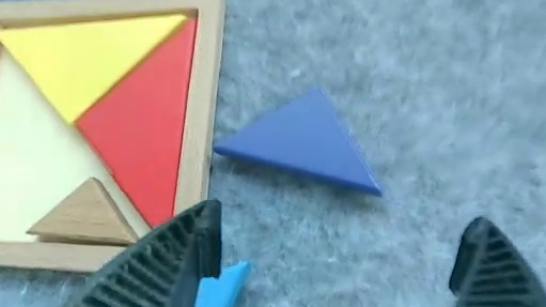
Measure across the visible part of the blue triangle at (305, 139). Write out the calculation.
Physical span ≈ 3.4 cm
Endpoints: (297, 173), (319, 90)
Apparent span = √((319 − 297)² + (173 − 90)²) = 86 px
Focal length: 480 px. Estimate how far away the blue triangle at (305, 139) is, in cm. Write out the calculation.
Distance = focal length × physical span ÷ apparent span = 480 × 3.4 ÷ 86 = 19.0 cm
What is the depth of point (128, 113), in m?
0.199
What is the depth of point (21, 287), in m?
0.194
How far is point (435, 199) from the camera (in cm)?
17.2
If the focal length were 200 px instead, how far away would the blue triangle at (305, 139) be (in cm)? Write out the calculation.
Distance = focal length × physical span ÷ apparent span = 200 × 3.4 ÷ 86 = 7.9 cm
